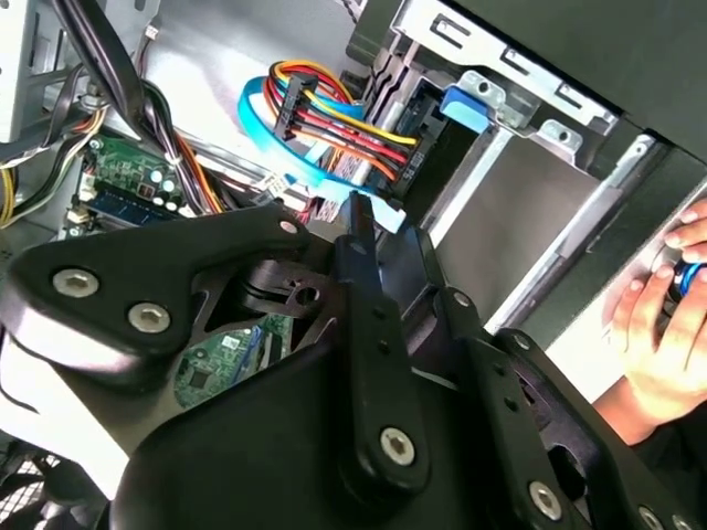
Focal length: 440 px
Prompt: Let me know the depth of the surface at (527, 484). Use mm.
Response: The surface at (527, 484) appears at a camera distance of 68 millimeters.

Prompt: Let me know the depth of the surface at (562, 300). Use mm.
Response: The surface at (562, 300) appears at a camera distance of 174 millimeters.

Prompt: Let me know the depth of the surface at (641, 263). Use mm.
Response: The surface at (641, 263) appears at a camera distance of 375 millimeters.

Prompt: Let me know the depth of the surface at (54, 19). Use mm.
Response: The surface at (54, 19) appears at a camera distance of 254 millimeters.

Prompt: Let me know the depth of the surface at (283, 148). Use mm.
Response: The surface at (283, 148) appears at a camera distance of 161 millimeters.

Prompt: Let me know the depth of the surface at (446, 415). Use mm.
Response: The surface at (446, 415) appears at a camera distance of 85 millimeters.

